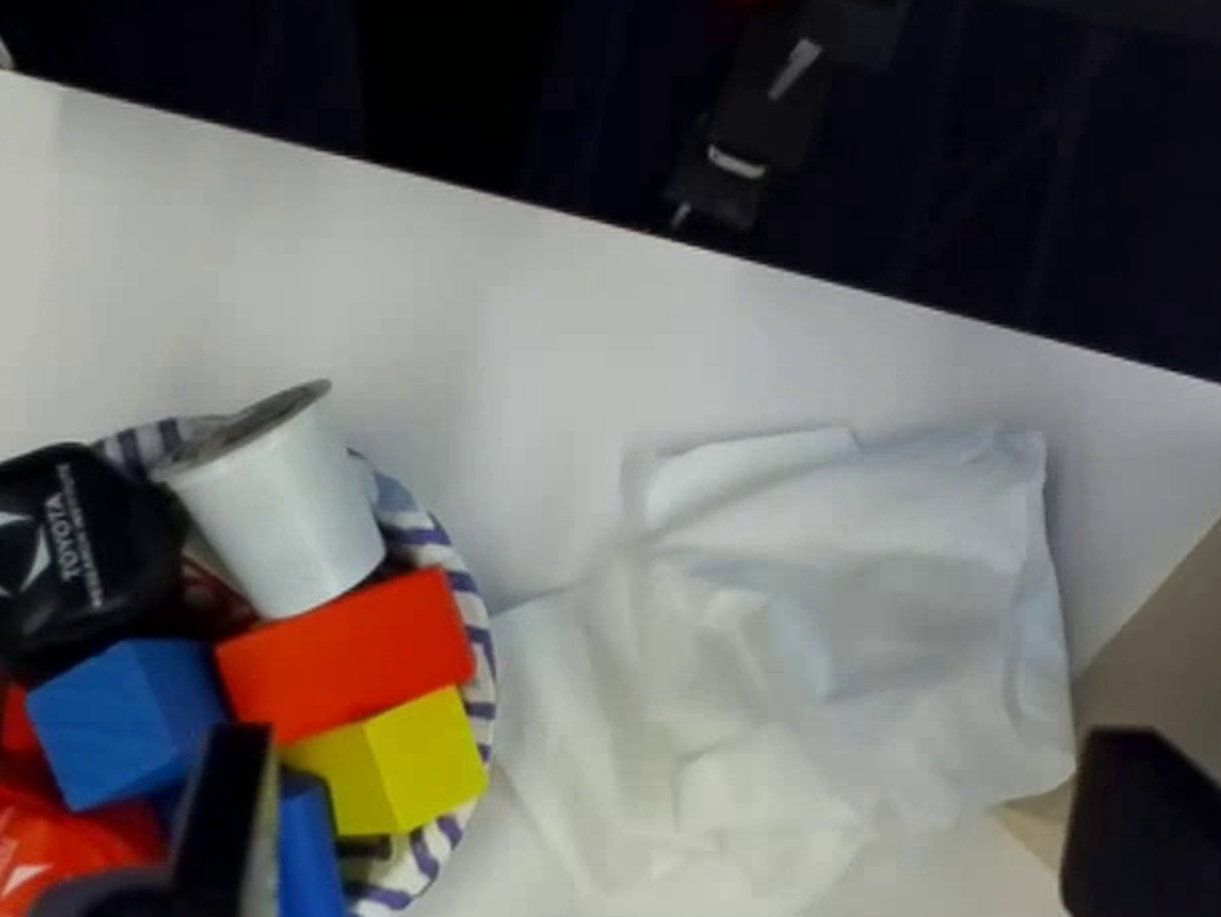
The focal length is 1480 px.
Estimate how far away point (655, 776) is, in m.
0.403
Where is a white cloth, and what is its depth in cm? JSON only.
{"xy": [788, 686], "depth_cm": 37.7}
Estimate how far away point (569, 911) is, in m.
0.431
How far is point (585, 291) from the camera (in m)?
0.427
